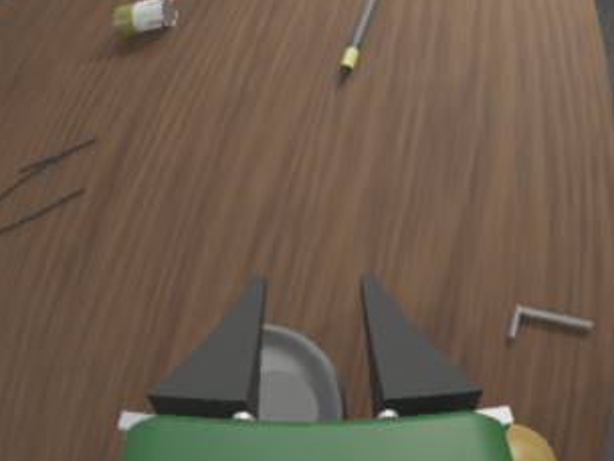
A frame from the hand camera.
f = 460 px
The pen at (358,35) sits 13.6 in from the camera.
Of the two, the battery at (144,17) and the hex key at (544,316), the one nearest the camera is the hex key.
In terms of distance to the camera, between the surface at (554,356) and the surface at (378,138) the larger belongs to the surface at (378,138).
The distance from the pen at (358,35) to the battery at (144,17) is 8.7 in.
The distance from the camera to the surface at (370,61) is 13.5 in.
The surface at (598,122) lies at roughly 10.8 in from the camera.
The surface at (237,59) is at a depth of 14.9 in.
